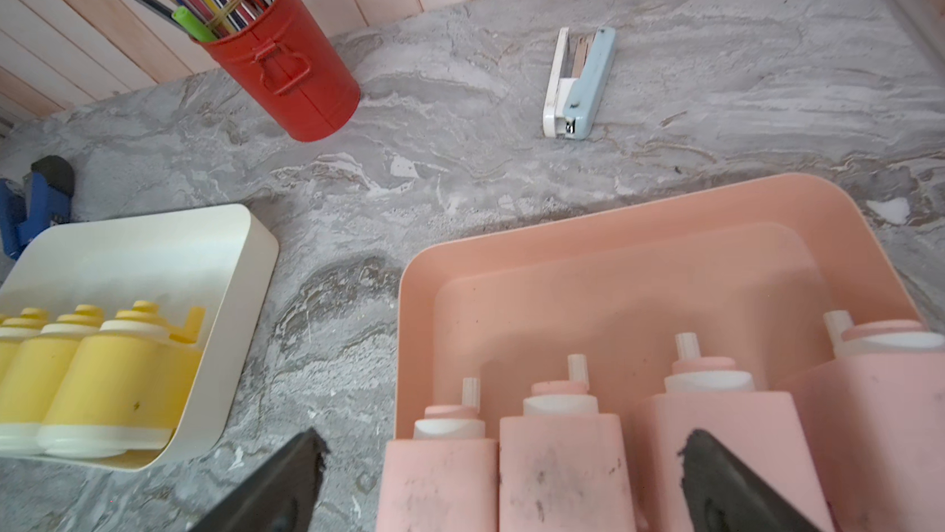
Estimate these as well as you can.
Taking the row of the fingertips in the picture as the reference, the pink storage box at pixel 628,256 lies above it.
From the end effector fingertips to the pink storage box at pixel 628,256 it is 193 millimeters.
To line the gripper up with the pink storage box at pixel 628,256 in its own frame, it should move 85 millimeters to the right and 40 millimeters down.
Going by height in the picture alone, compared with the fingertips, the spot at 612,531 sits lower.
